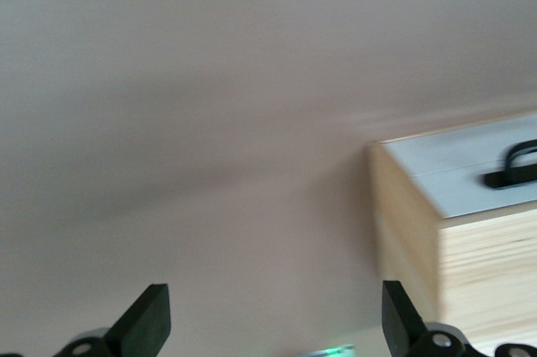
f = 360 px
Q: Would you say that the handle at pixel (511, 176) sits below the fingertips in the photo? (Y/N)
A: N
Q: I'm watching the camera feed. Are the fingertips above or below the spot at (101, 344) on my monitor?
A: above
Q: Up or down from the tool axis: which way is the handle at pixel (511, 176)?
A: up
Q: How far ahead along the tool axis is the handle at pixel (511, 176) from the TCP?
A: 0.171 metres
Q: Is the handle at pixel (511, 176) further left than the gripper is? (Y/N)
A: N
